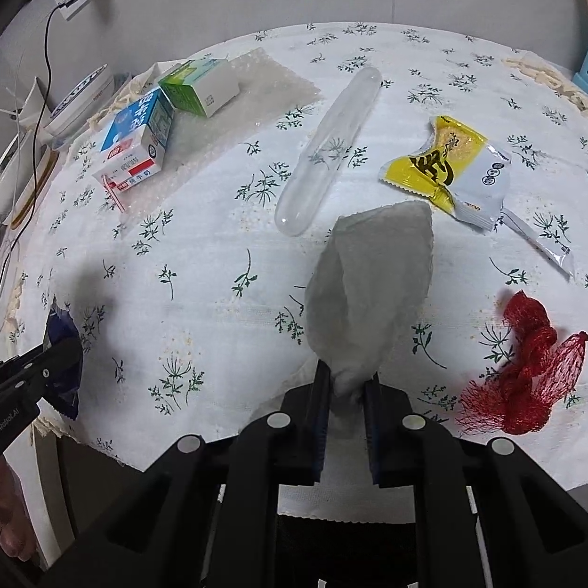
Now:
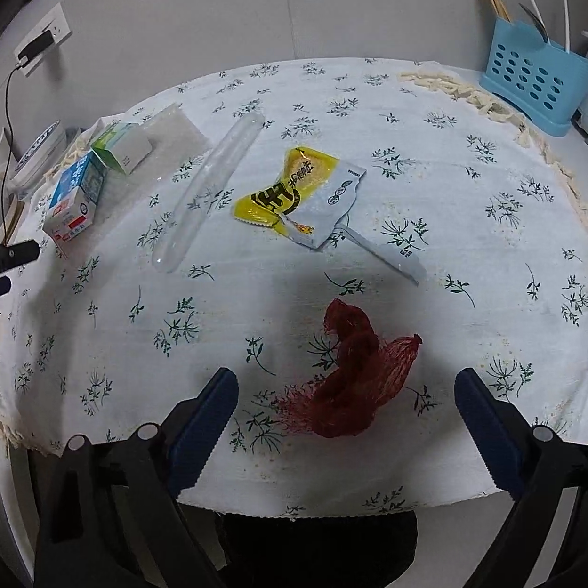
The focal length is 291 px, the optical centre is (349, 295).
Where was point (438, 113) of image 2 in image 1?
[550, 107]
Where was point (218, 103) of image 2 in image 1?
[314, 54]
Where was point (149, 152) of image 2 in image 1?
[236, 96]
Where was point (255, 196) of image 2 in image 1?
[415, 160]
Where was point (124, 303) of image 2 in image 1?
[221, 270]
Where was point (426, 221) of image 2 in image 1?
[566, 218]
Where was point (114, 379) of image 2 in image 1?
[208, 370]
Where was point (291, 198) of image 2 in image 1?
[444, 170]
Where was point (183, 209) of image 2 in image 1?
[306, 160]
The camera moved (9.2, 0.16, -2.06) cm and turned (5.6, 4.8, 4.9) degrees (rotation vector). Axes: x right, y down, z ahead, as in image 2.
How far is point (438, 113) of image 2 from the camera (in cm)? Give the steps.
In image 1: (550, 107)
Lens distortion: too large to triangulate
Depth ≈ 28.6 cm
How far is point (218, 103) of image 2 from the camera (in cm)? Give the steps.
In image 1: (314, 54)
Lens distortion: too large to triangulate
Depth ≈ 30.8 cm
